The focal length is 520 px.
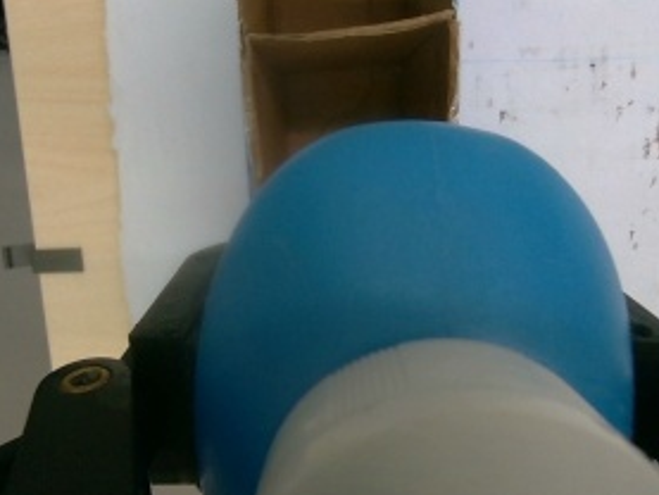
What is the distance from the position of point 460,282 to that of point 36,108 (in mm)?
455

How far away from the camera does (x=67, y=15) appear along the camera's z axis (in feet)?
1.332

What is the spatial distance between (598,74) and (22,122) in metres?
0.465

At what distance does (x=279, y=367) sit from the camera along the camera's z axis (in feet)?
0.226

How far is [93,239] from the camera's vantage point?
441 millimetres

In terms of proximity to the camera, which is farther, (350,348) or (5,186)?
(5,186)

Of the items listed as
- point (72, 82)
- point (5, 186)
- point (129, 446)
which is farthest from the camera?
point (5, 186)

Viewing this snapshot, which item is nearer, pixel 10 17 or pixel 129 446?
pixel 129 446

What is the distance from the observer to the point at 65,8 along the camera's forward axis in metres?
0.405

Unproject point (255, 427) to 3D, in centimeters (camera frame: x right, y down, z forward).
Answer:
(-1.0, 2.4, 6.9)

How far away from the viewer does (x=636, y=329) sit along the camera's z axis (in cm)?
8.3

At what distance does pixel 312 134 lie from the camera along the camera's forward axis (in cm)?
40.2

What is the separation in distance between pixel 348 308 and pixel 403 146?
0.029 metres

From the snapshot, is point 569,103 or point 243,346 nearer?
point 243,346

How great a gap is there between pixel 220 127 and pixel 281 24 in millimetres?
91

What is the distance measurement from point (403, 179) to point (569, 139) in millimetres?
379

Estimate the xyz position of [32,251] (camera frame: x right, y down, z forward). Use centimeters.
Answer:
(-26.1, 0.3, 44.8)

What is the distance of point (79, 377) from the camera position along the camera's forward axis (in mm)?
71

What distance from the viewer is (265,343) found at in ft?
0.232

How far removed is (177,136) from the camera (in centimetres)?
41.2

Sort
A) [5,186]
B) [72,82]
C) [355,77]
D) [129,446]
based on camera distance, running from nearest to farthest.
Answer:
1. [129,446]
2. [355,77]
3. [72,82]
4. [5,186]

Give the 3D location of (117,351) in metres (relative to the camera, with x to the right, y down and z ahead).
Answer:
(-0.188, 0.092, 0.456)

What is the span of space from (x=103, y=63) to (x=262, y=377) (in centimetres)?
41.6
